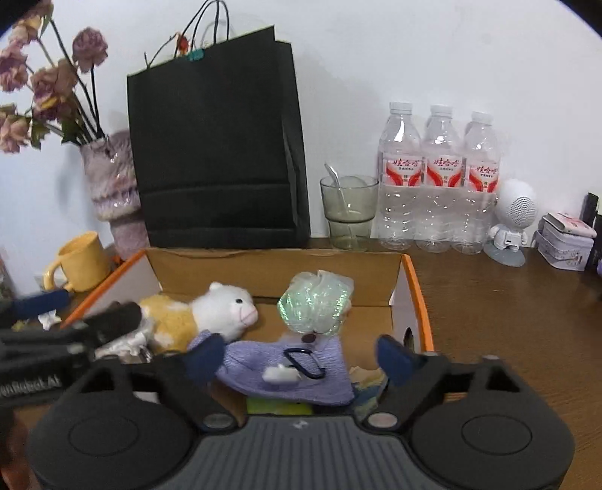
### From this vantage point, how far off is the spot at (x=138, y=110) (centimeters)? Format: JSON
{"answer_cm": 31.4}

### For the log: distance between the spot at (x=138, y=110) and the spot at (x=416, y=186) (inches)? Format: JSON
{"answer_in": 16.7}

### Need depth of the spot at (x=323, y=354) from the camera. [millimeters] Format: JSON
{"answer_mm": 247}

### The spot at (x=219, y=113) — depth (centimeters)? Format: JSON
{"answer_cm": 30.3}

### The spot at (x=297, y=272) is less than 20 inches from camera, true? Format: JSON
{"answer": true}

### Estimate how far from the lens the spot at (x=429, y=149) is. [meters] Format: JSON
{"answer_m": 0.340}

